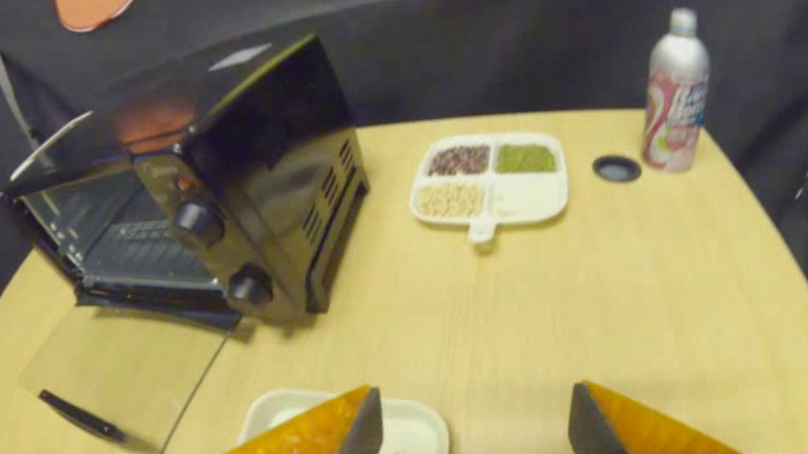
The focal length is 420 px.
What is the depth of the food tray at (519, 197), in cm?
43.3
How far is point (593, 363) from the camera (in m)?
0.28
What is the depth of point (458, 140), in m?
0.52
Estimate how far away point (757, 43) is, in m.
0.51
